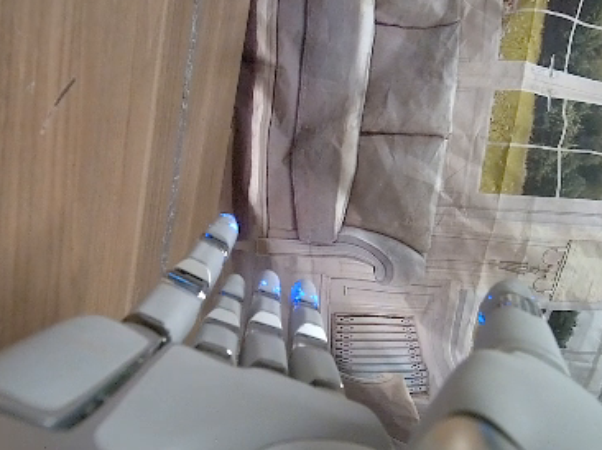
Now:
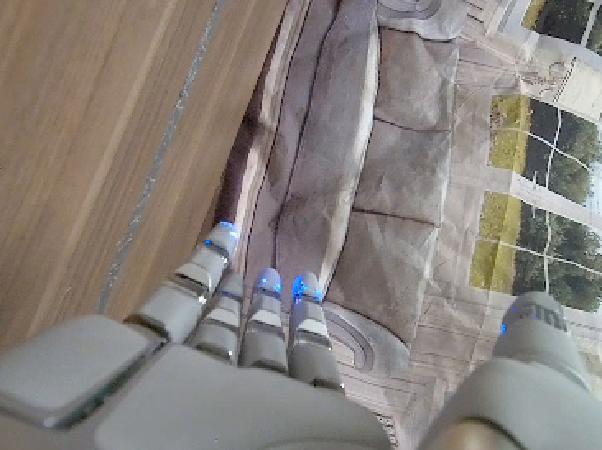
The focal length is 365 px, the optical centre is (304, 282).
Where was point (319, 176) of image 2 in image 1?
[326, 101]
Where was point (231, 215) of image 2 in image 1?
[246, 162]
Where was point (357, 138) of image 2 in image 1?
[359, 52]
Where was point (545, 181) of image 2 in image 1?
[564, 64]
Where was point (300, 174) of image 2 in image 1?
[306, 104]
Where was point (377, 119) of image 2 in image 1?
[379, 23]
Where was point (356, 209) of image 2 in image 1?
[364, 133]
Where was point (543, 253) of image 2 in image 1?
[557, 147]
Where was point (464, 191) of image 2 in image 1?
[473, 94]
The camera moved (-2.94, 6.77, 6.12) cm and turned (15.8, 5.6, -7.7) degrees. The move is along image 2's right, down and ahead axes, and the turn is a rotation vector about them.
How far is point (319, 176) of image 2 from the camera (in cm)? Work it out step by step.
Match in image 1: (326, 101)
Lens distortion: small, but non-square pixels can throw off triangulation
Depth ≈ 64.5 cm
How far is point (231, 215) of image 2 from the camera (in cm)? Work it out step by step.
Match in image 1: (246, 162)
Lens distortion: small, but non-square pixels can throw off triangulation
Depth ≈ 58.1 cm
